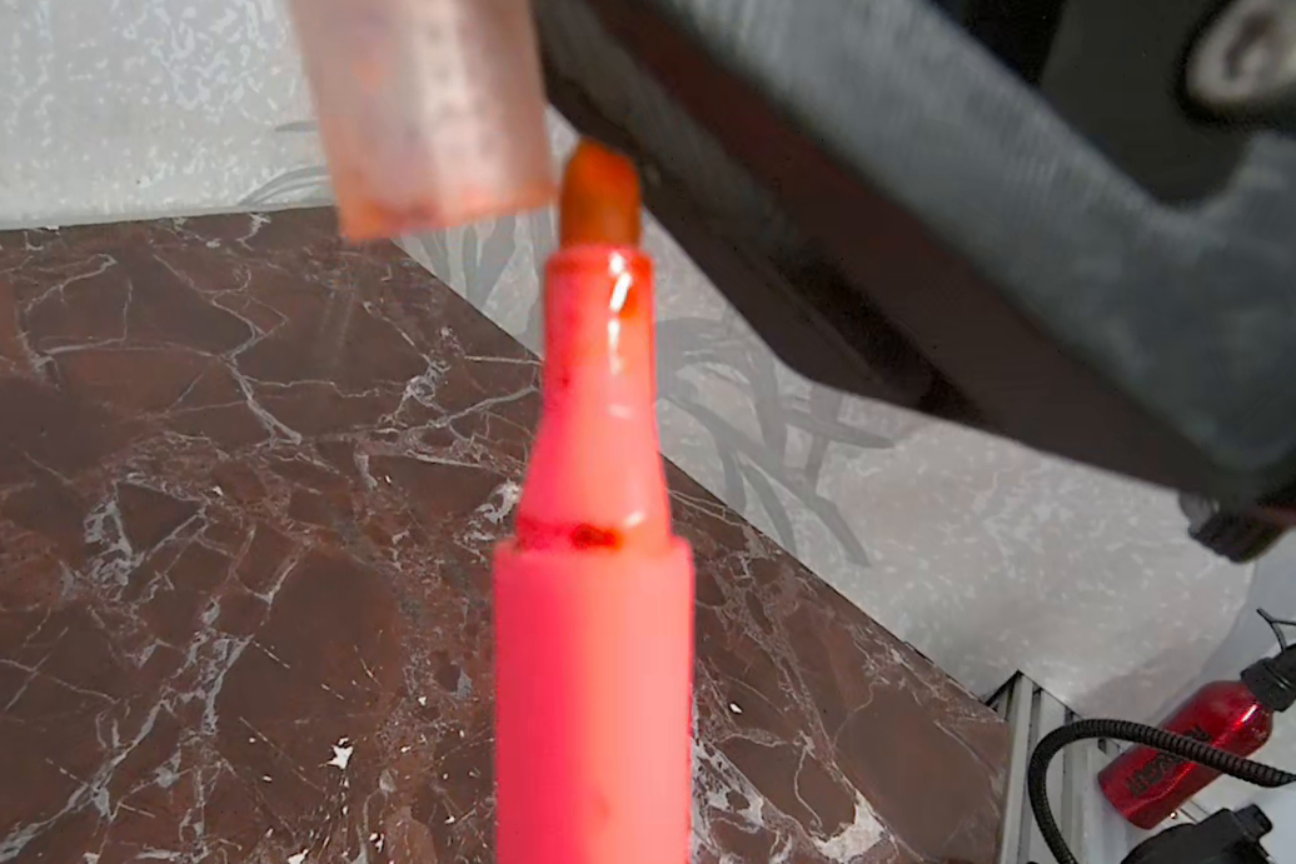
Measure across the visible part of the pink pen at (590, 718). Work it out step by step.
Actual size ≈ 1.5 cm
Edges: (497, 718), (689, 718)
Size in the image = 689 − 497 = 192 px
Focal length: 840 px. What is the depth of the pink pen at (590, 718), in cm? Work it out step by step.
Distance from the camera = focal length × actual size ÷ size in the image = 840 × 1.5 ÷ 192 = 6.6 cm
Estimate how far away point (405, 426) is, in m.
0.57
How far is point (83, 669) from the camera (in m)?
0.35
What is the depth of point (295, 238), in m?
0.69
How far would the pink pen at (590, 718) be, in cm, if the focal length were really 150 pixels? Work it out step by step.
Distance from the camera = focal length × actual size ÷ size in the image = 150 × 1.5 ÷ 192 = 1.2 cm
